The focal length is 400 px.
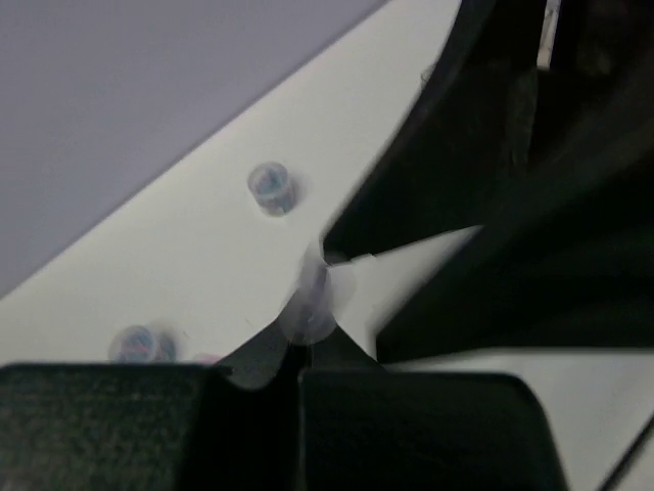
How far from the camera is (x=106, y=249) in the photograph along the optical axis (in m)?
0.615

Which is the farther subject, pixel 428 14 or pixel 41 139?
pixel 428 14

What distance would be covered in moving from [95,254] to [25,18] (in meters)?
0.317

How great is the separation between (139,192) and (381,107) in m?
0.422

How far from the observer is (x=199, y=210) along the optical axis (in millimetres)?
617

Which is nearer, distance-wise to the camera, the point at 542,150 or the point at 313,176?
the point at 542,150

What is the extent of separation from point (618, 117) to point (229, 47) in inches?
25.62

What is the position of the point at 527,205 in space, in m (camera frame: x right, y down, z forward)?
(0.041, -0.009, 0.081)

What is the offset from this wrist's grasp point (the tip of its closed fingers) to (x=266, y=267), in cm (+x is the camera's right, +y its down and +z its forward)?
(-7.5, 0.9, 40.0)

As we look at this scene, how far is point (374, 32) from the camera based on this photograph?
74.5 centimetres

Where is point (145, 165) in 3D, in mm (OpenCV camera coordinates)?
(-289, -133, 640)

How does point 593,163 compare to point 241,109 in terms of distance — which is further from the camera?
point 241,109

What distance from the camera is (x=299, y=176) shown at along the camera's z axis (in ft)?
2.016

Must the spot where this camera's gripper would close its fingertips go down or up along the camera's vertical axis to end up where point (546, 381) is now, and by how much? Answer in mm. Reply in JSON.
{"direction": "down", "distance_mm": 125}

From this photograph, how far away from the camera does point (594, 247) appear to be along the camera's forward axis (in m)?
0.080

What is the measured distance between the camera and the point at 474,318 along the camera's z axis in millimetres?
86

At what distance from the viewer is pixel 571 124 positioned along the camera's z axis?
4.61 inches

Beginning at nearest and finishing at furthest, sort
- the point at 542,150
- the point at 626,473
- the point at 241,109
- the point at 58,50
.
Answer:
1. the point at 542,150
2. the point at 626,473
3. the point at 58,50
4. the point at 241,109

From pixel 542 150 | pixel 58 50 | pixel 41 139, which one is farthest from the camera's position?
pixel 41 139

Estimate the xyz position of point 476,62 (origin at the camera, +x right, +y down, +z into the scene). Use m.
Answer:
(0.043, -0.053, 0.114)

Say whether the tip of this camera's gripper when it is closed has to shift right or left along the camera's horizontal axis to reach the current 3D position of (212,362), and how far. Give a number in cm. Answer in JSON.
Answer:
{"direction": "left", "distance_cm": 13.6}

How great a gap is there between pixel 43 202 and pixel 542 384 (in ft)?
2.235

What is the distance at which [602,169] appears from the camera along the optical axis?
2.81 inches

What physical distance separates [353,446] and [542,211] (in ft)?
0.219

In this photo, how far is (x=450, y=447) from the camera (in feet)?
0.098

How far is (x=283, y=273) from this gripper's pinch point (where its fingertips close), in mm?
395
